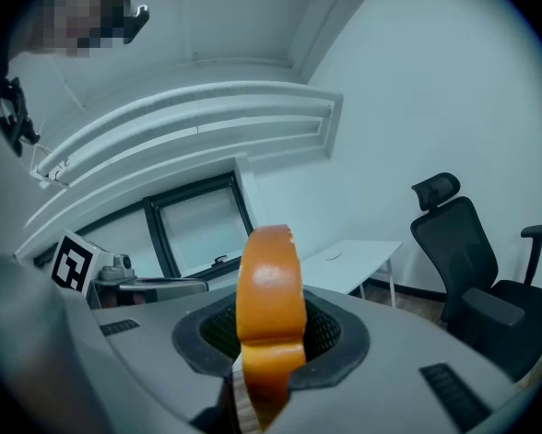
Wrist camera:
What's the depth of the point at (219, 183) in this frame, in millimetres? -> 1307 mm.
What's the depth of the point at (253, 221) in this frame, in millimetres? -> 1183 mm.
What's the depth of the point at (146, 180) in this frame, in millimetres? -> 888 mm.
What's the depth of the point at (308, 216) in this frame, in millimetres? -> 1254 mm.
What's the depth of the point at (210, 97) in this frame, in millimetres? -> 659 mm.
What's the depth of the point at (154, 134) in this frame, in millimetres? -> 708 mm.
